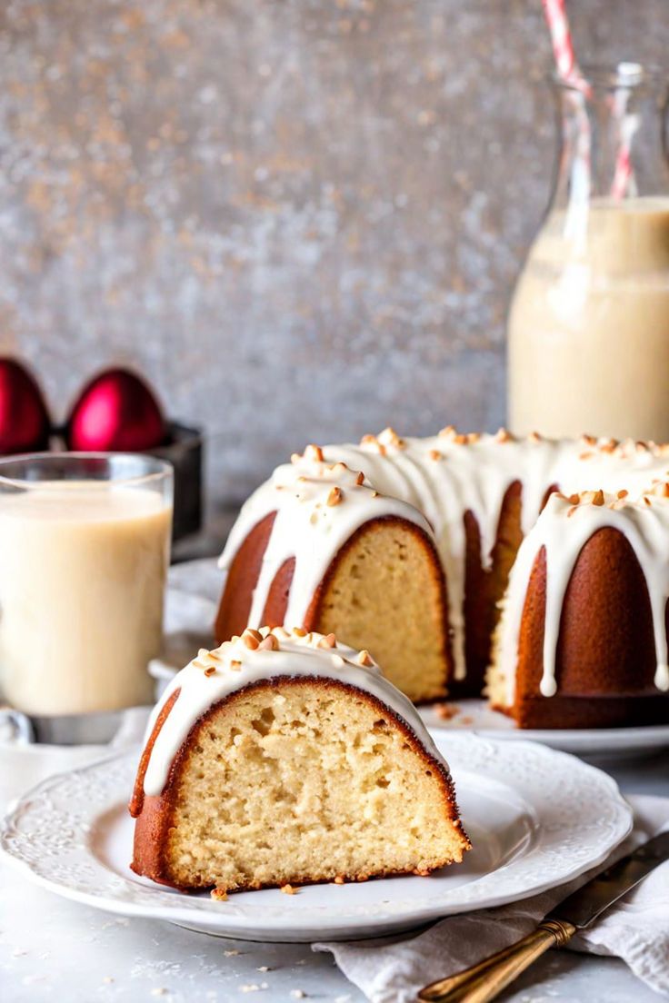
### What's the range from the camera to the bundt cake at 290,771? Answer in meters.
around 0.705 m

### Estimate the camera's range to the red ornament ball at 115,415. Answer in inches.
around 45.2 in

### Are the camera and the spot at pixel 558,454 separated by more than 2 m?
no

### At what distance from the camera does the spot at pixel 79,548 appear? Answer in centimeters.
around 88.3 cm

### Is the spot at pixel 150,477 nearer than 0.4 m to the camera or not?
no

